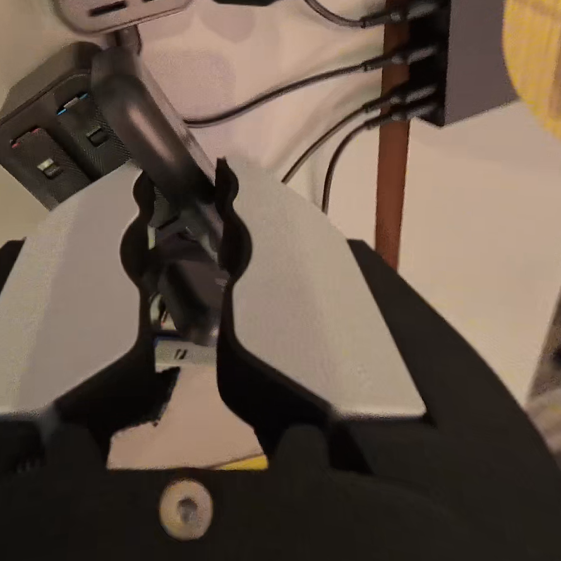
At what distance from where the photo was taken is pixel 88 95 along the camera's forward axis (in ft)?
0.41

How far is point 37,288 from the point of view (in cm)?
7.7

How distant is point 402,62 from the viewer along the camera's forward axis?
0.21 m

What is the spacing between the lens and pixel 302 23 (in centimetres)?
19.9

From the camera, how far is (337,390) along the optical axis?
0.07 metres

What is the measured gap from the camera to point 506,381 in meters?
0.49

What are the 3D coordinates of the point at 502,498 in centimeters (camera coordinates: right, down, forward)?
(2.5, 2.4, 6.7)

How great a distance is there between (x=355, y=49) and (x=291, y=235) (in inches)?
6.51

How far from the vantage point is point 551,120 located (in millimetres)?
154

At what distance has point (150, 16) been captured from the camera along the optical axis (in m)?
0.12

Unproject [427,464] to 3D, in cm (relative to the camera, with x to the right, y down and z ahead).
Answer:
(1.7, 2.2, 6.8)

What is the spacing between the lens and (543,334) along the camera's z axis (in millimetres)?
468

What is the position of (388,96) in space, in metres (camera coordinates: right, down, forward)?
(0.052, -0.095, 0.229)
